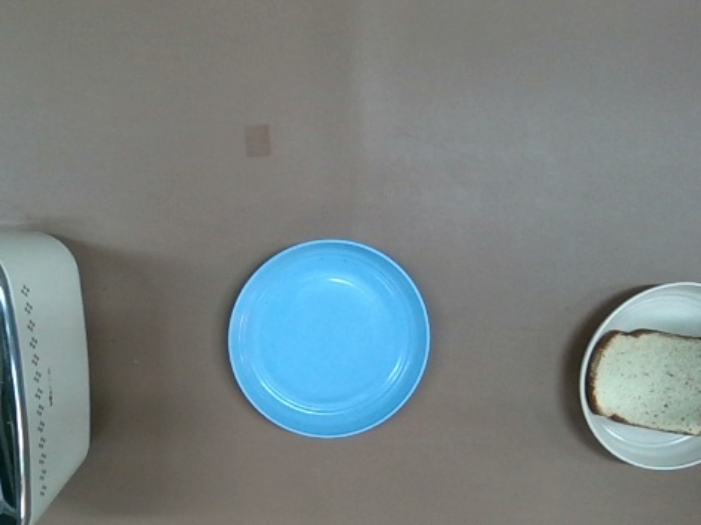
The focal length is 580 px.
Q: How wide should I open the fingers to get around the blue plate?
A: 7.8 in.
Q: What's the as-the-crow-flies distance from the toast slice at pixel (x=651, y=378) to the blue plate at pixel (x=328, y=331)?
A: 13.2 in.
